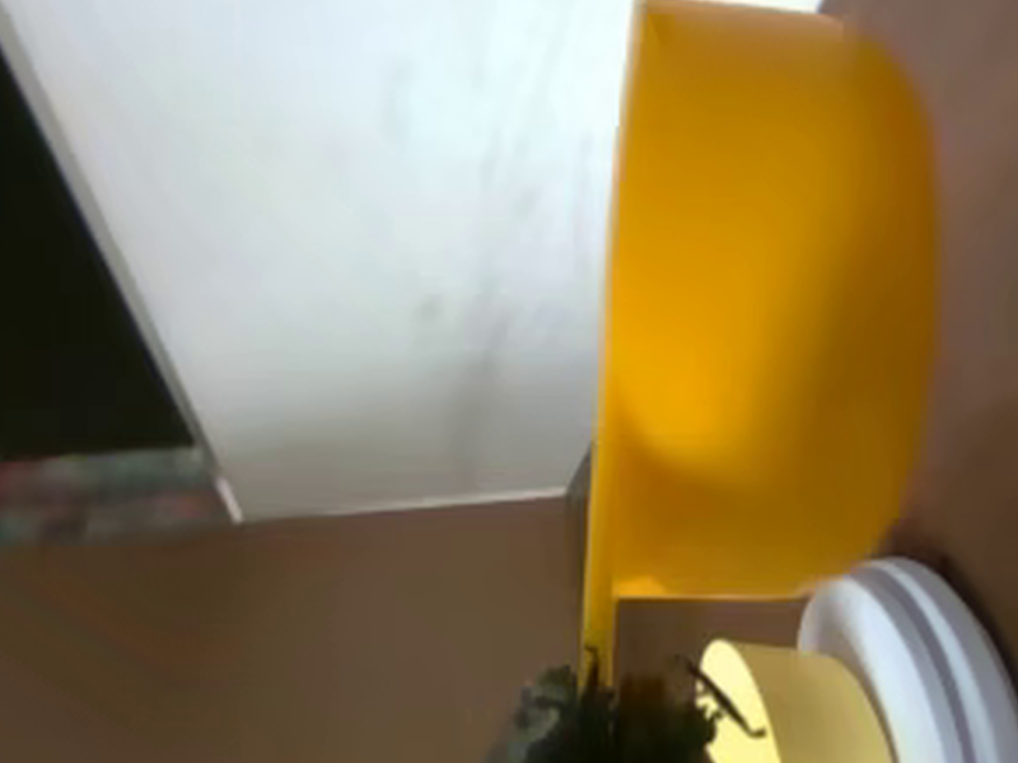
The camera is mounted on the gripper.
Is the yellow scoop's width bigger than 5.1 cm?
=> No
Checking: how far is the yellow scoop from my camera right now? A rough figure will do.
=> 9 cm
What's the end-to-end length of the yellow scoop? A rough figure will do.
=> 5 cm
